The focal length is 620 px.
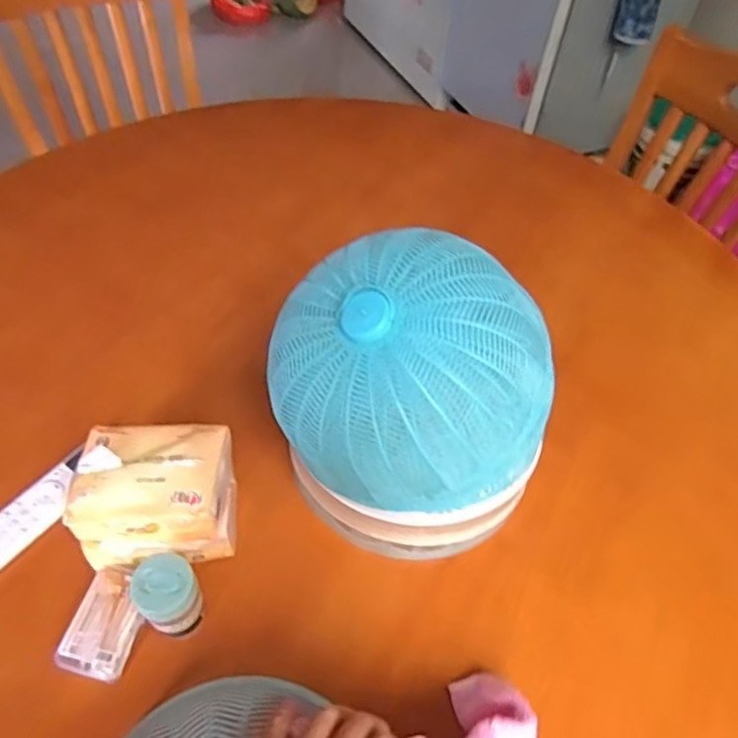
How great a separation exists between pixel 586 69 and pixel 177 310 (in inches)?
63.26

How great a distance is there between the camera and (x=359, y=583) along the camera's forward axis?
574 millimetres

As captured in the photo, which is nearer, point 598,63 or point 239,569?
point 239,569

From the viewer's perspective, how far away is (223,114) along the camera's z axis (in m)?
0.986

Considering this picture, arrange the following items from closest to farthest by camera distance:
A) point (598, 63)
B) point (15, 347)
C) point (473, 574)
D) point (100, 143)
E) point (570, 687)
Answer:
point (570, 687)
point (473, 574)
point (15, 347)
point (100, 143)
point (598, 63)

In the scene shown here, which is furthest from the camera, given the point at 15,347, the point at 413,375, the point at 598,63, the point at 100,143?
the point at 598,63

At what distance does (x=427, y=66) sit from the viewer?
233.3 centimetres

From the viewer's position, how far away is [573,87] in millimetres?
1872

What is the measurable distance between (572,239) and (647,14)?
120.6cm

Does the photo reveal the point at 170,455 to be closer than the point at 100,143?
Yes

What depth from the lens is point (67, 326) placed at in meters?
0.769

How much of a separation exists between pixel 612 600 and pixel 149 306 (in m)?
0.624

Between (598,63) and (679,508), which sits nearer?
(679,508)

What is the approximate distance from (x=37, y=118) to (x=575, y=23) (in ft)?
4.669

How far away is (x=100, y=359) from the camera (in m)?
0.750

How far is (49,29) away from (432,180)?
0.843 m

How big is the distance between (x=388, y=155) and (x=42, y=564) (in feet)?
2.336

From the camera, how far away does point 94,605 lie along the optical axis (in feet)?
1.703

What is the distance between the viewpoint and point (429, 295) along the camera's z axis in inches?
18.72

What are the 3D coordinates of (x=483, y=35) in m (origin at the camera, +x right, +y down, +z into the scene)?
(0.380, -1.110, 2.052)

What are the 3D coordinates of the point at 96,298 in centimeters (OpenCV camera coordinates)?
(-35.0, -9.1, 79.1)

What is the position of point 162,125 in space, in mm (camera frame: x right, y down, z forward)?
(-319, -377, 954)

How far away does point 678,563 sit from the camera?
1.933 feet
